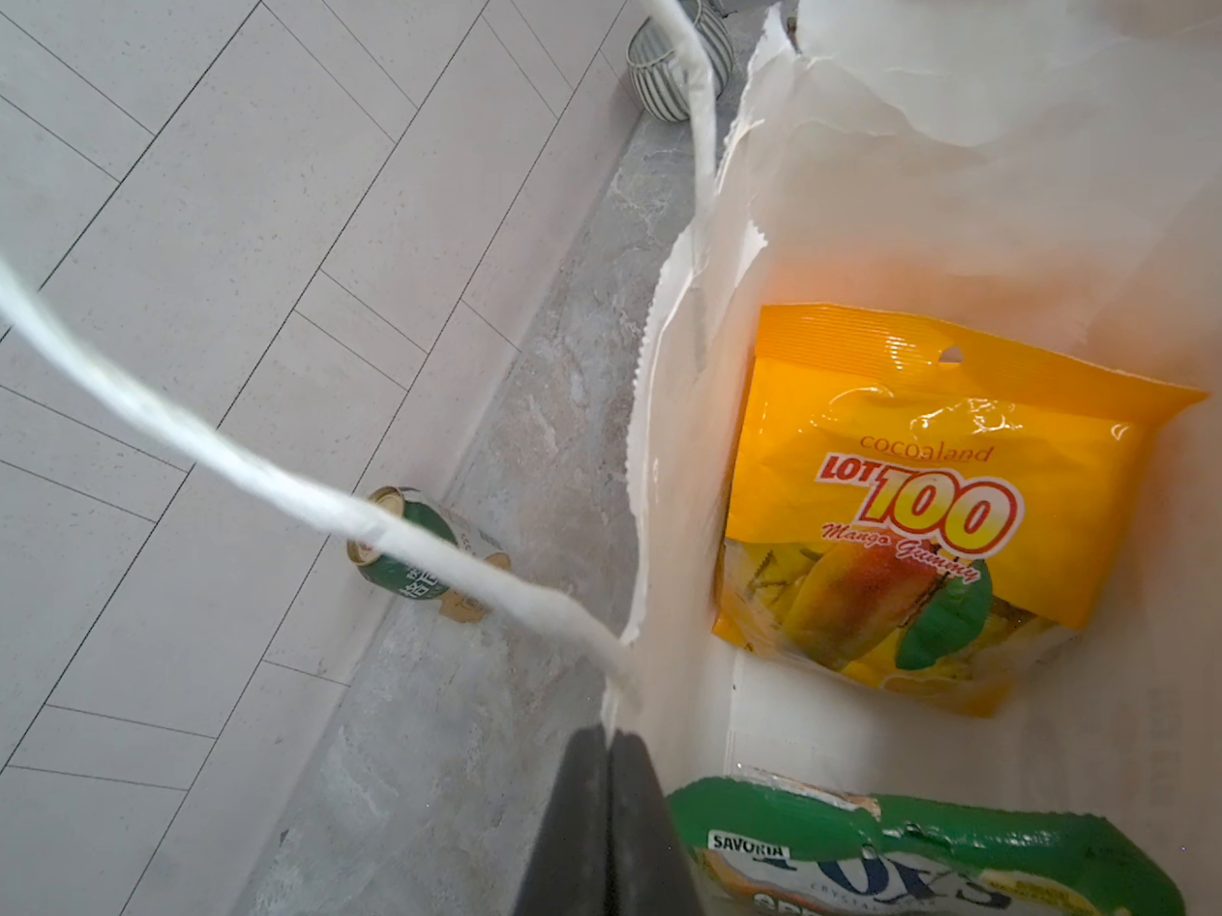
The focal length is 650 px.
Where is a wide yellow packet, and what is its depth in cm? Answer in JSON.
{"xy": [938, 455], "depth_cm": 20.8}
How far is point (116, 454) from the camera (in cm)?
44.6
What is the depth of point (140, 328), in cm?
44.7
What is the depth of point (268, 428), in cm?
51.4
